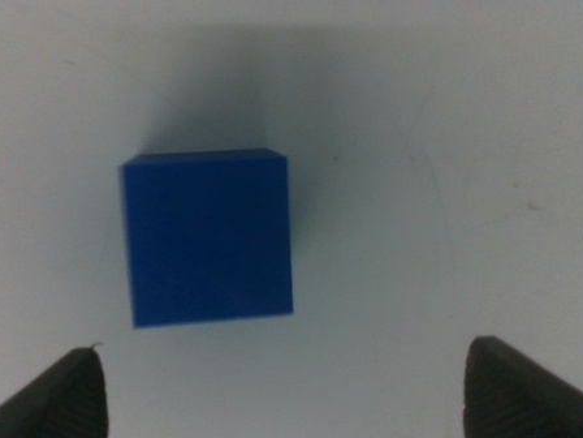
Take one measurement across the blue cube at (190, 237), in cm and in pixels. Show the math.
Actual size ≈ 4.9 cm
Opposite edges: (127, 242), (289, 231)
Size in pixels = sqrt((289 - 127)^2 + (242 - 231)^2) = 162 px
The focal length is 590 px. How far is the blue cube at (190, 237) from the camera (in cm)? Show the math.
Depth = focal length * actual size / size in pixels = 590 * 4.9 / 162 = 17.8 cm
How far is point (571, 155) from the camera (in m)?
0.244
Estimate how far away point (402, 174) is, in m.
0.236
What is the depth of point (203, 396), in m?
0.243
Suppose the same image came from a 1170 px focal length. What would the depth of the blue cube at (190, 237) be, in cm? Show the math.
Depth = focal length * actual size / size in pixels = 1170 * 4.9 / 162 = 35.4 cm
